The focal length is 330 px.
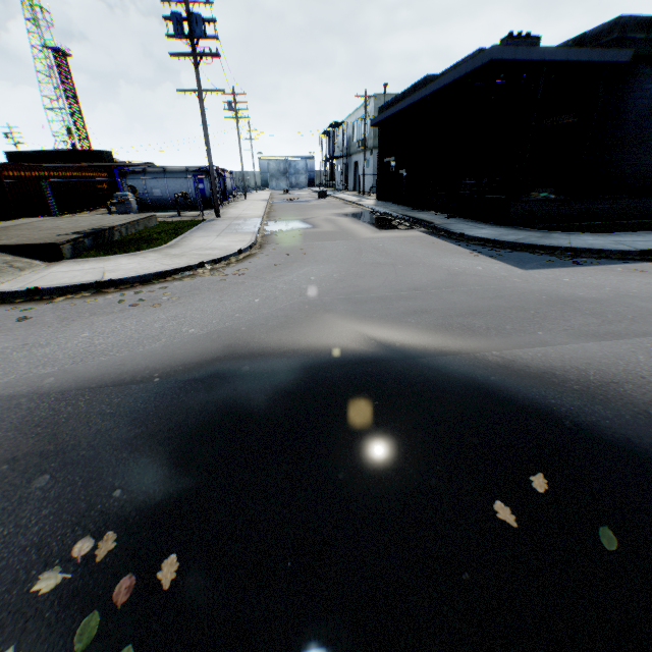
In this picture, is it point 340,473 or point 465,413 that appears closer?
point 340,473

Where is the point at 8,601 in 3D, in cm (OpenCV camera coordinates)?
(-185, 160, 190)

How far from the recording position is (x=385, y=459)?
278 centimetres

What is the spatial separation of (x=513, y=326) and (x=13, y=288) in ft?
32.0

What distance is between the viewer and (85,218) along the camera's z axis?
15125 mm

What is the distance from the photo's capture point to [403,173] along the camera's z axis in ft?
77.8

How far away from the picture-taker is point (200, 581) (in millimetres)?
1973

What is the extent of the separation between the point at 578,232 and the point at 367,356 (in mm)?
11778

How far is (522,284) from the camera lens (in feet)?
23.1

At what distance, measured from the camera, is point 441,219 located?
15.9 m

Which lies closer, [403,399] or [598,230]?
[403,399]

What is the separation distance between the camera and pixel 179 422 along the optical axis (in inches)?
129

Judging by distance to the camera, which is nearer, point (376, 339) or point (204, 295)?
point (376, 339)

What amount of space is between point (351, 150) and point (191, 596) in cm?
5264

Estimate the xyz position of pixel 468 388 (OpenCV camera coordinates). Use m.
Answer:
(1.60, 0.71, 3.68)

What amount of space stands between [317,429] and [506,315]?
4148 mm

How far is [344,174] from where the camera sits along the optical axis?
54.3 meters

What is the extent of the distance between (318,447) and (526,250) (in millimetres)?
10152

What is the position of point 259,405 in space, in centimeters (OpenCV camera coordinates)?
(-71, 85, 348)

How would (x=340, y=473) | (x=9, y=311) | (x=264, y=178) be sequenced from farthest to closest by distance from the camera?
(x=264, y=178) → (x=9, y=311) → (x=340, y=473)

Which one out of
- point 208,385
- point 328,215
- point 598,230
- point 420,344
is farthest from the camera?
point 328,215

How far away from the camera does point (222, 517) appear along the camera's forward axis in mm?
2344

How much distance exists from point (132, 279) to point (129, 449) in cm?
589
